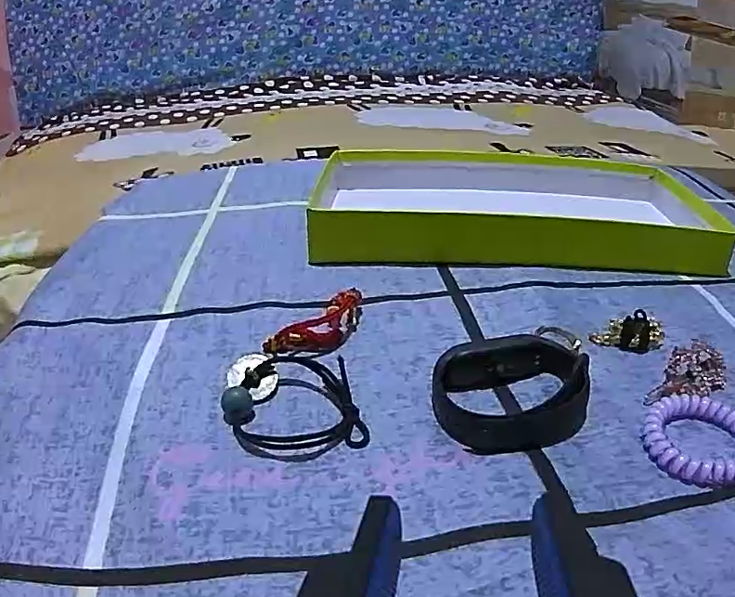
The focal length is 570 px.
Of pixel (379, 555) and pixel (695, 352), which sits deeper in the scene?
Pixel (695, 352)
I'm trying to figure out if pixel (19, 50) or pixel (144, 272) is closer to the camera. Which?
Pixel (144, 272)
What distance is pixel (734, 593) from the camera at (centimetres)? A rough figure will do.
13 centimetres
In three-dimensional space, how far apart are pixel (734, 593) and pixel (306, 282) (centimetres)? A rough figure will do.
26 centimetres
Pixel (306, 282) and pixel (195, 408): which is further from the camera?
Pixel (306, 282)
Between pixel (379, 555) and pixel (195, 408), how far is it (centimetres)? A rough figure will do.
15 centimetres
